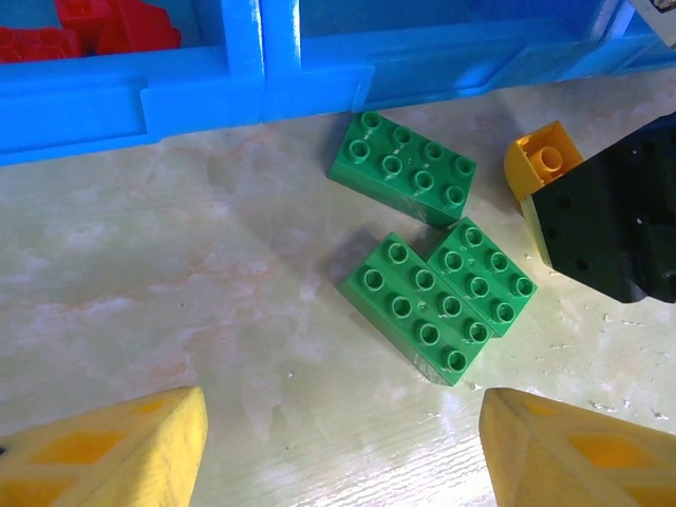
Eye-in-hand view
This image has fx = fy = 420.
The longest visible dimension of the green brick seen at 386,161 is 0.061 meters.
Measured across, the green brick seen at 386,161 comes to 0.035 meters.
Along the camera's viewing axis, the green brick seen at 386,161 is 0.186 meters out.
